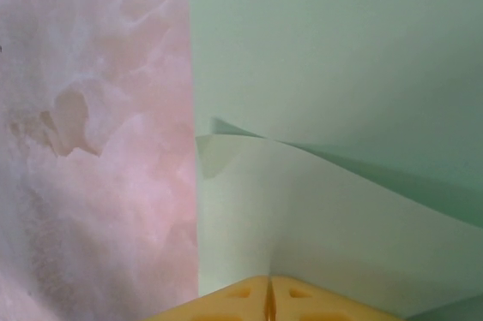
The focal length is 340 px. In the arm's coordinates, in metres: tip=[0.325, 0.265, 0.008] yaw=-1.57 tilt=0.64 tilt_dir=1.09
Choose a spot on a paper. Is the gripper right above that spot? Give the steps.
Paper: at (284, 211)
Going straight down, the gripper lands at: (272, 291)
Error right in the picture ≈ 0.005 m
Error up in the picture ≈ 0.025 m
Picture right, in the arm's axes = (cos(yaw), sin(yaw)) = (cos(-1.57), sin(-1.57)) = (0.001, -1.000)
Picture up, in the arm's axes = (-sin(yaw), cos(yaw)) = (1.000, 0.001)
Move = error right * picture right + error up * picture up = 0.005 * (0.001, -1.000) + 0.025 * (1.000, 0.001) = (0.025, -0.005) m
Target = tip + move = (0.325, 0.265) + (0.025, -0.005) = (0.350, 0.260) m
Length of the move = sqrt(0.025^2 + (-0.005)^2) = 0.025 m
Lined up (within 0.02 m)? 0.025 >= 0.02, so no
